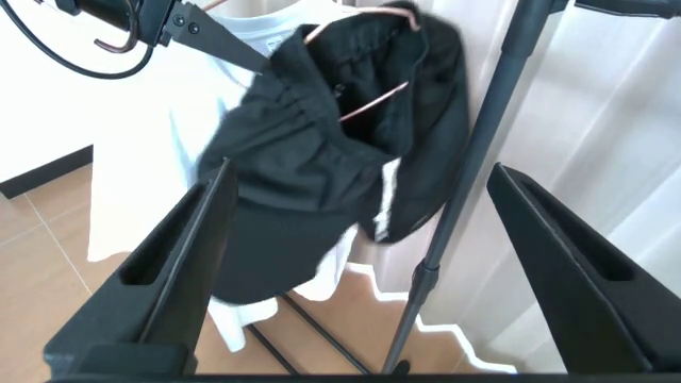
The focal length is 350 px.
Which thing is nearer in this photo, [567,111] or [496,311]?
[567,111]

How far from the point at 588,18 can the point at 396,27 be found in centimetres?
30.9

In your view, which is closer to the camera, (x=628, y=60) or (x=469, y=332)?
(x=628, y=60)

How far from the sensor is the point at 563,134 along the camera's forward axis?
61.3 cm

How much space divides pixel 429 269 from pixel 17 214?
1831 millimetres

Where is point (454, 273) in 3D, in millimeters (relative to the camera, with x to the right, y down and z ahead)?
(337, 239, 1009)

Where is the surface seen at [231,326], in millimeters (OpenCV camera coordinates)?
(-286, 352, 901)

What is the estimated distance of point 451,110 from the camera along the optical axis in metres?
0.525

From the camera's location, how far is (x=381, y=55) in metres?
0.421

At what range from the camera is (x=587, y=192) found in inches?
24.89

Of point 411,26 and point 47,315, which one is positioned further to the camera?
point 47,315

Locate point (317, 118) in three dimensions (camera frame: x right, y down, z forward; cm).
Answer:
(-2.5, -8.2, 38.2)

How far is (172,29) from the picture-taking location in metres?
0.256

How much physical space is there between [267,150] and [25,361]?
1.270 m

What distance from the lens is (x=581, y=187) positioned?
2.103 ft

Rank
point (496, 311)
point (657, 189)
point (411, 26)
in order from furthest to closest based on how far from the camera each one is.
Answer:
point (496, 311)
point (657, 189)
point (411, 26)

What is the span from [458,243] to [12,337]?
1436 mm

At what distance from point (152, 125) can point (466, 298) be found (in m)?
0.985

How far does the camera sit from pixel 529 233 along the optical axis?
0.118 m

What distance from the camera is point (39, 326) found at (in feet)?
3.732

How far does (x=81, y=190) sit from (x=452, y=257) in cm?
168.8

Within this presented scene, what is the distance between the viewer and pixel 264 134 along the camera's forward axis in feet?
1.250

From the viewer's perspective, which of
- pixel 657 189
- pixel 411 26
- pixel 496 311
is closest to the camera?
pixel 411 26
